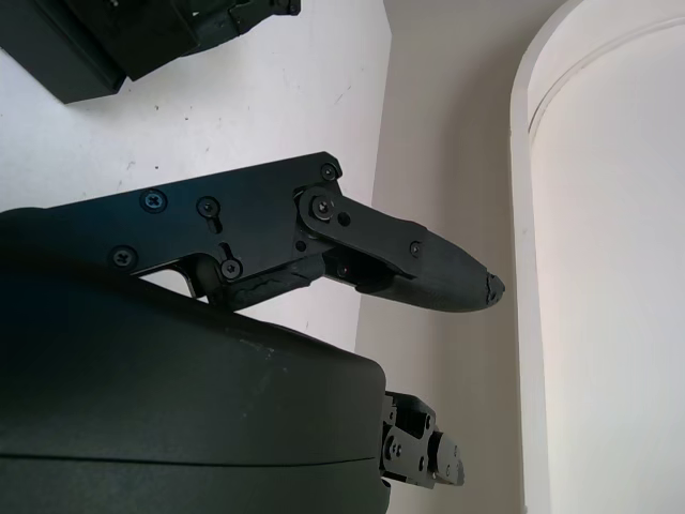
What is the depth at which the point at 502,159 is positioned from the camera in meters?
0.806

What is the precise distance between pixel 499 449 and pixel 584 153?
541 mm

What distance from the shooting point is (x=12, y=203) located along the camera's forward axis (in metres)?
0.195

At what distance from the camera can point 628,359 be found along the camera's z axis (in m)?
0.644

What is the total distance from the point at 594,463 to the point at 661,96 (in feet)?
2.095

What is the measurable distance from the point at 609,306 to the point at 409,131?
514 millimetres

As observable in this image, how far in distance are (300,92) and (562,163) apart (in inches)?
21.67

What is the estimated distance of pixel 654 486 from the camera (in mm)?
589

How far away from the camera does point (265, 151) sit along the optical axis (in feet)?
1.296

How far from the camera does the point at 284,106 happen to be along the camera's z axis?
426 mm

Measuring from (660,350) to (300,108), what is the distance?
2.075 ft

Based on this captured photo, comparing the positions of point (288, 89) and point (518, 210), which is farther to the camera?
point (518, 210)

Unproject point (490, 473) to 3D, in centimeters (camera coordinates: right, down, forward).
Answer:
(21.5, 33.4, 64.4)

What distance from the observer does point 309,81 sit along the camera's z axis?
0.480 meters

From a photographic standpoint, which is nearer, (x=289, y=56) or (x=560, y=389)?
(x=289, y=56)

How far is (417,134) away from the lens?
2.949 ft

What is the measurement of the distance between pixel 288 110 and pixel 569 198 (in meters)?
0.560

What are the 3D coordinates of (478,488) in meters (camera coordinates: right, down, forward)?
(0.197, 0.358, 0.644)

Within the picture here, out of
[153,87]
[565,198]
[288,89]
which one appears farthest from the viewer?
[565,198]

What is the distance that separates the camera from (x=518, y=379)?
585mm

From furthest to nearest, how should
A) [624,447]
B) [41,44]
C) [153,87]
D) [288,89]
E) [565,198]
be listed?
[565,198] → [624,447] → [288,89] → [153,87] → [41,44]

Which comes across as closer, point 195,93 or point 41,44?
point 41,44

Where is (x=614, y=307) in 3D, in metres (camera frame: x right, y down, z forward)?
(0.425, 0.082, 0.673)
